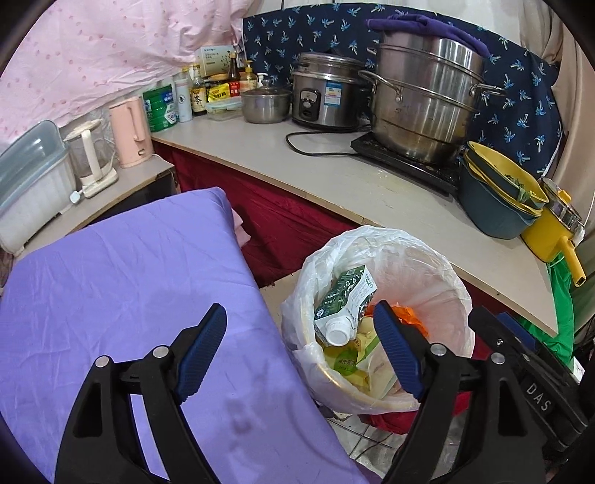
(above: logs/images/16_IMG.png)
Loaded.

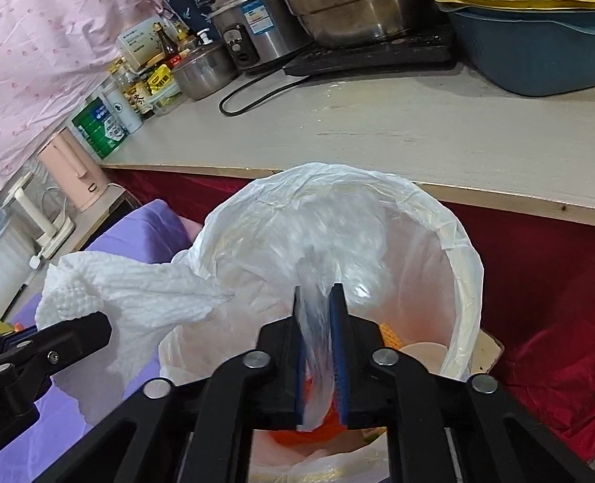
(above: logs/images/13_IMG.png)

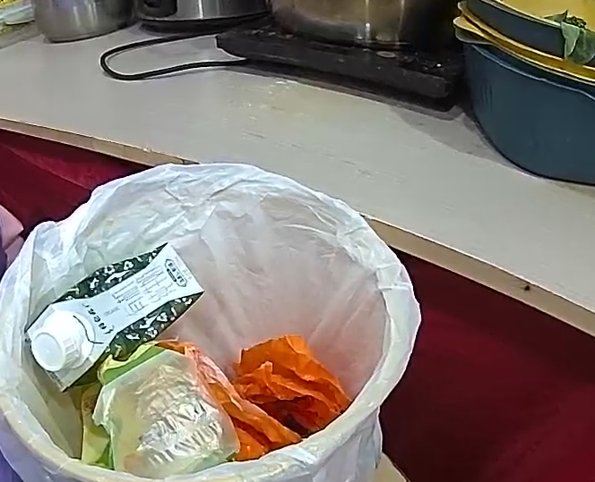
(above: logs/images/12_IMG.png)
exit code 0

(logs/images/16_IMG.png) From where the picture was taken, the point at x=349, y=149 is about 0.581 metres away.
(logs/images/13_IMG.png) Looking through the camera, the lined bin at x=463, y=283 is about 0.170 metres away.
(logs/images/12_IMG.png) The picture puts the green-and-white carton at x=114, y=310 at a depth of 0.344 metres.
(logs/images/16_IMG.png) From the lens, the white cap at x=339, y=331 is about 0.244 metres away.
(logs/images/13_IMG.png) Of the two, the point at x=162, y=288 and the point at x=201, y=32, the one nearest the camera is the point at x=162, y=288.
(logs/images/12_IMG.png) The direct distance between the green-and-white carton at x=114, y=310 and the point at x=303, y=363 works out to 0.138 metres.
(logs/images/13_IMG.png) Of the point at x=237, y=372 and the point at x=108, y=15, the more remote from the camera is the point at x=108, y=15.
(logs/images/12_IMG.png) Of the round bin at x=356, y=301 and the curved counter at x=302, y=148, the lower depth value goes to the round bin.
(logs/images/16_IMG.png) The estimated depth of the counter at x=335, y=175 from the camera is 0.469 metres.
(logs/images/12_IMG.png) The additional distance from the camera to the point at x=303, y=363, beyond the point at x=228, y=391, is 0.068 metres.
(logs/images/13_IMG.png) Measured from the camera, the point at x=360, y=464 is 0.133 metres away.
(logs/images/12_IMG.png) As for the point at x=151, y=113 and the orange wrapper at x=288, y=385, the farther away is the point at x=151, y=113.
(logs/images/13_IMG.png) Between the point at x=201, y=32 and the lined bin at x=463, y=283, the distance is 1.173 metres.
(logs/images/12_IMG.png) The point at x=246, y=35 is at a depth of 0.616 metres.
